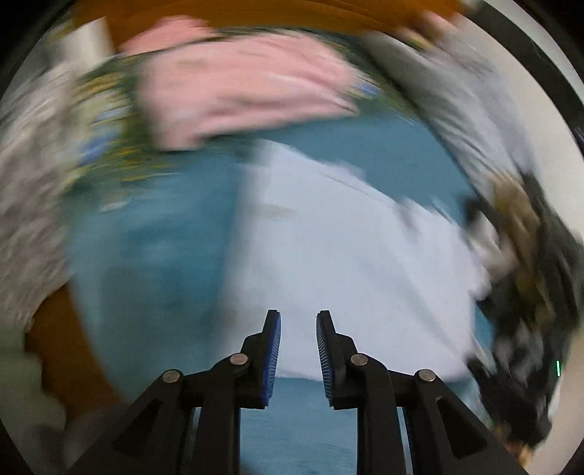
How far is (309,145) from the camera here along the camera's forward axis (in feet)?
0.957

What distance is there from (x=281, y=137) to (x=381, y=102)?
11.95 inches

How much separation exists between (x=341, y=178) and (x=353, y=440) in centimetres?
33.4

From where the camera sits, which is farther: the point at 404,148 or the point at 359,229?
the point at 404,148

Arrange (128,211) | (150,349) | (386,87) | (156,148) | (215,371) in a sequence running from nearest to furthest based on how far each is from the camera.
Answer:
(215,371)
(150,349)
(128,211)
(156,148)
(386,87)

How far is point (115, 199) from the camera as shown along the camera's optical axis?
0.196 meters

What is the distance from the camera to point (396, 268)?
0.266m

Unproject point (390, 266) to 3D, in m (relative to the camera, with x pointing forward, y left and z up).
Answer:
(0.264, -0.119, -0.012)

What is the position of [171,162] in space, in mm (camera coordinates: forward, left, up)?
(227, 152, 115)

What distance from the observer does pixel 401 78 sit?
0.432m

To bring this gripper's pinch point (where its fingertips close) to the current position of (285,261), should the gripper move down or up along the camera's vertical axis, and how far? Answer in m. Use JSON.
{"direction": "up", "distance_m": 0.029}

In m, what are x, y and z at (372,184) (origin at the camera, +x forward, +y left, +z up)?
(0.301, -0.112, 0.105)

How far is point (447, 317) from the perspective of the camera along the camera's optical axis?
265 millimetres

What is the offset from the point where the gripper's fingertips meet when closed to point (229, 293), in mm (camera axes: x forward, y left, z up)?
(79, 64, -1)

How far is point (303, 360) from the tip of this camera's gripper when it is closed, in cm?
10.4

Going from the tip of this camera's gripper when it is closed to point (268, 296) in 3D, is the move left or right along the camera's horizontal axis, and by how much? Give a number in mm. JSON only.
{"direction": "left", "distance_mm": 26}

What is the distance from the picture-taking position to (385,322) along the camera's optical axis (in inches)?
9.44

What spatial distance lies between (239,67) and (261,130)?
0.102 m

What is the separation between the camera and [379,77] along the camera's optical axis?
443 mm

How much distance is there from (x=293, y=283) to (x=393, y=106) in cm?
47.8

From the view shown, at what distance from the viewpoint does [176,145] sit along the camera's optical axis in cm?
22.1

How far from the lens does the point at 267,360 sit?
7.9 centimetres

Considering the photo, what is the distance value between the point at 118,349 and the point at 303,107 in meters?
0.394

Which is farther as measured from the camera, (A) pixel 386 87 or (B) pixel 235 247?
(A) pixel 386 87

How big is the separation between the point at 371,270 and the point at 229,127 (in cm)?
25.2

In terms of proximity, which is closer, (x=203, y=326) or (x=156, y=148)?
(x=203, y=326)

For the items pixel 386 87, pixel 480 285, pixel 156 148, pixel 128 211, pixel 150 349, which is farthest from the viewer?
pixel 386 87
